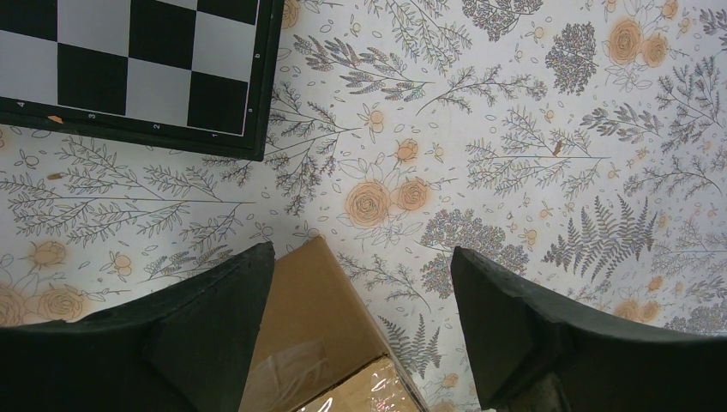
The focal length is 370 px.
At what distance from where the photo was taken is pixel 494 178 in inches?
13.49

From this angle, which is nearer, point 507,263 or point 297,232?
point 297,232

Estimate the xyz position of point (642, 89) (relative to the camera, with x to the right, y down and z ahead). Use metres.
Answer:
(0.278, -0.120, 0.366)

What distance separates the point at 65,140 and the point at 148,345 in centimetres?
24.6

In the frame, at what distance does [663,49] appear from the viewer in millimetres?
361

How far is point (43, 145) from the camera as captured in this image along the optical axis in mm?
238

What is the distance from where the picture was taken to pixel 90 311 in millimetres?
272

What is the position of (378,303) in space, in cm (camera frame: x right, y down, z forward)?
(1.2, 8.7, 34.2)

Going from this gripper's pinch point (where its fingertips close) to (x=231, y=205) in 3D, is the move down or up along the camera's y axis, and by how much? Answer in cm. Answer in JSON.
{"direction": "up", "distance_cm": 2.2}

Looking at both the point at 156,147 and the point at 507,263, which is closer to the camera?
the point at 156,147

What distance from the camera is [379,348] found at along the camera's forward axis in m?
0.165

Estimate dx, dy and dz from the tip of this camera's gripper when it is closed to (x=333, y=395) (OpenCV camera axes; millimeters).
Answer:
(-12, 60, 7)

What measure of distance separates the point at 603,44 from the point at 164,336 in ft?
1.361

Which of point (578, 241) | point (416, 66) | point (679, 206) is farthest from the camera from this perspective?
point (679, 206)

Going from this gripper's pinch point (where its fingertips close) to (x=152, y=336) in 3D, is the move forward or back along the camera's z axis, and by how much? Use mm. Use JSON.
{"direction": "back", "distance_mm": 81}

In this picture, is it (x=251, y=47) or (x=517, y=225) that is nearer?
(x=251, y=47)

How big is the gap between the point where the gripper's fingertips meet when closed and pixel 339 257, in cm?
17.2

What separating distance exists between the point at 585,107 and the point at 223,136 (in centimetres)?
32.8

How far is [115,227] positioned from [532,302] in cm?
28.2

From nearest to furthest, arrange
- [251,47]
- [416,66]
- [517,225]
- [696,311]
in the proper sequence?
[251,47] < [416,66] < [517,225] < [696,311]

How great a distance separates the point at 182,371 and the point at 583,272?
435 mm

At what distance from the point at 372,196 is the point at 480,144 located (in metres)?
0.109

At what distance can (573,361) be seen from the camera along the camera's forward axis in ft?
0.206

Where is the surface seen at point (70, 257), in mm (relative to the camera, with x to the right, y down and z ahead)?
(-210, 34, 260)

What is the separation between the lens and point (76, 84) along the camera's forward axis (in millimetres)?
218

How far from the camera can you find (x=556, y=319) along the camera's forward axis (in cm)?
7.5

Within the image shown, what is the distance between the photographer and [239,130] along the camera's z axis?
25.1cm
